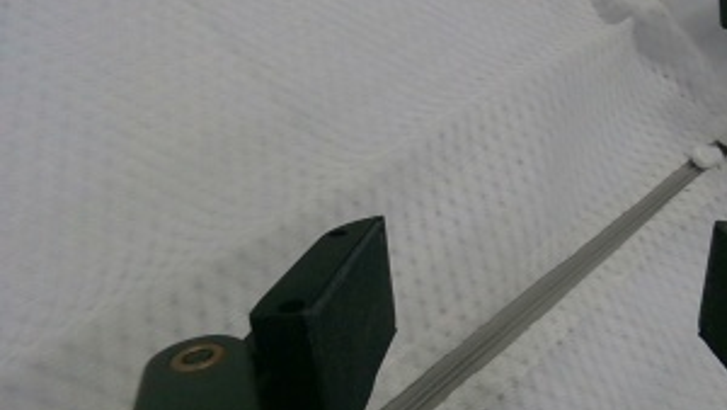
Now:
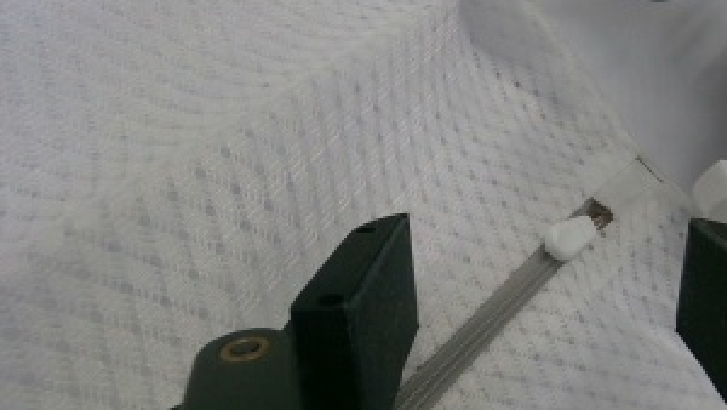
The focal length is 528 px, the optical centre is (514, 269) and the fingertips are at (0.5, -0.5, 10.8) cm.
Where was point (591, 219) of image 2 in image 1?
[720, 148]
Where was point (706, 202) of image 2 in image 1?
out of view
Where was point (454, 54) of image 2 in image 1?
[627, 57]
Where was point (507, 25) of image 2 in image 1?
[662, 39]
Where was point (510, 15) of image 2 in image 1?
[665, 32]
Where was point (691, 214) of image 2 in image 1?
out of view
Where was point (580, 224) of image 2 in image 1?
[713, 151]
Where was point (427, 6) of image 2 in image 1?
[610, 29]
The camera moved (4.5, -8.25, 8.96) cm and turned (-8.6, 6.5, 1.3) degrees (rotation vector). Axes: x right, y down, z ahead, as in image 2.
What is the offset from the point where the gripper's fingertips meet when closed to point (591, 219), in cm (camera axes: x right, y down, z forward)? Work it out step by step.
Match in image 1: (720, 148)
Lens distortion: small
Corrected for the turn = (720, 148) rotated by (8.6, -6.5, -1.3) degrees = (658, 63)
Parallax in y = 63 - 219 = -156 px
Pixels from centre = 63 - 269 = -206 px
Depth = (focal length * move down - pixels from centre * move ahead) / parallax = (528 * (-8.25) - (-206) * 8.96) / (-156) = (-4356 - (-1845.76)) / (-156) = -2510.24 / (-156) = 16.1 cm
Right of the camera = (x - centre x) * depth / focal length = (591 - 514) * 16.1 / 528 = 2.3 cm
Down from the camera = (y - centre y) * depth / focal length = (219 - 269) * 16.1 / 528 = -1.5 cm
From the fingertips = (right, down, depth) - fingertips = (2.3, -1.5, 16.1) - (0.5, -0.5, 10.8) = (1.8, -1.0, 5.3) cm
Between the fingers? no
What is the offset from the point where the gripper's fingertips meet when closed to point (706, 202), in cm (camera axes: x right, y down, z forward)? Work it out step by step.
Match in image 1: out of view, so can't triangulate
Depth by eye ~ 15.7 cm
Right of the camera = (x - centre x) * depth / focal length = (706 - 514) * 15.7 / 528 = 5.7 cm
Down from the camera = (y - centre y) * depth / focal length = (202 - 269) * 15.7 / 528 = -2.0 cm
From the fingertips = (right, down, depth) - fingertips = (5.7, -2.0, 15.7) - (0.5, -0.5, 10.8) = (5.2, -1.5, 4.9) cm
Between the fingers? no
